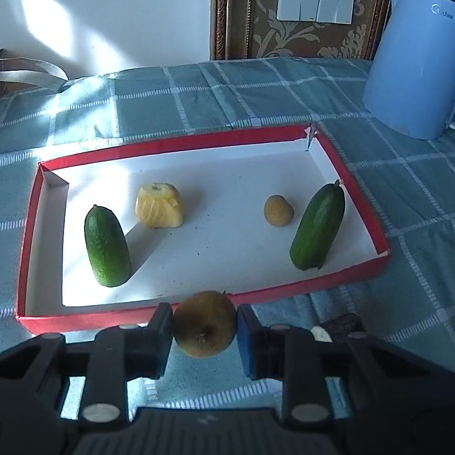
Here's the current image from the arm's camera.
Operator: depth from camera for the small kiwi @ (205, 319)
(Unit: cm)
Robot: Around 14.1cm
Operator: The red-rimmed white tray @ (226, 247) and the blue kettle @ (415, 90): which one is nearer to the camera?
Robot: The red-rimmed white tray
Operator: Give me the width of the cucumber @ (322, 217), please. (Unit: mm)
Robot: Around 32mm
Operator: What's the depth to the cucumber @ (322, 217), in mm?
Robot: Around 277mm
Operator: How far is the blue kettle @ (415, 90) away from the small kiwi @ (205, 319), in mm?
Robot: Around 463mm
